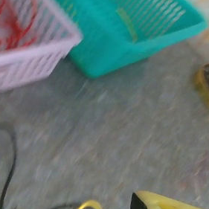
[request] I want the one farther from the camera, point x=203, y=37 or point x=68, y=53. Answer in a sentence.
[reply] From the camera's viewpoint, the farther of point x=203, y=37 and point x=68, y=53 is point x=203, y=37.
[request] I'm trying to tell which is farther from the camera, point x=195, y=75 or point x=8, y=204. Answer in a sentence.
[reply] Measured from the camera, the farther of point x=195, y=75 and point x=8, y=204 is point x=195, y=75.
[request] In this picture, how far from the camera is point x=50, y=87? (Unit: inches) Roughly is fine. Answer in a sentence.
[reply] The distance between the camera and point x=50, y=87 comes out to 16in.
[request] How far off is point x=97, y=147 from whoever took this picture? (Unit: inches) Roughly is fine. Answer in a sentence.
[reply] Along the camera's viewing axis, point x=97, y=147 is 15in out.
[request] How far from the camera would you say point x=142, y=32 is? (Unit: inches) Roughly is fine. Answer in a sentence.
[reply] Point x=142, y=32 is at a depth of 23in.
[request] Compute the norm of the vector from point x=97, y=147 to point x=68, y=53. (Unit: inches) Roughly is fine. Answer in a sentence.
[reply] The actual distance between point x=97, y=147 and point x=68, y=53 is close to 6in.
